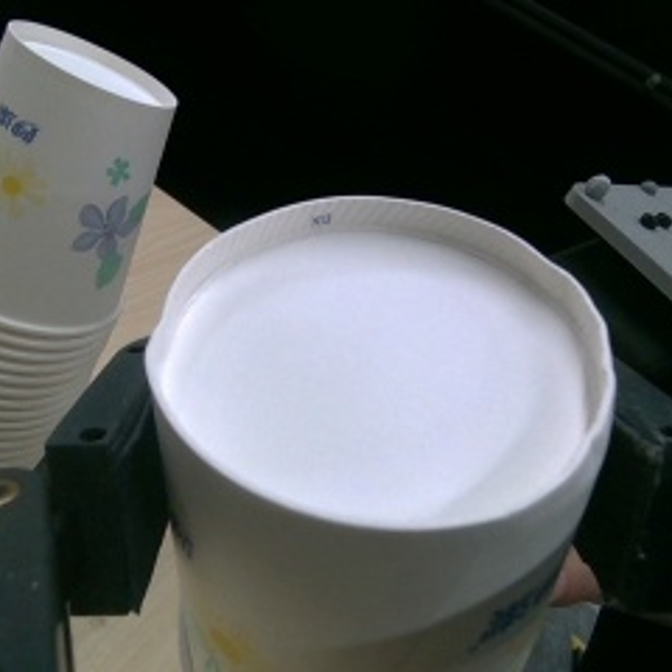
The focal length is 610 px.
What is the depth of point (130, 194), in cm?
19.5
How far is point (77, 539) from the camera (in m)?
0.072
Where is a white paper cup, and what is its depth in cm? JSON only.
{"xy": [382, 371], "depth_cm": 7.6}
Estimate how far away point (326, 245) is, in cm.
9.5
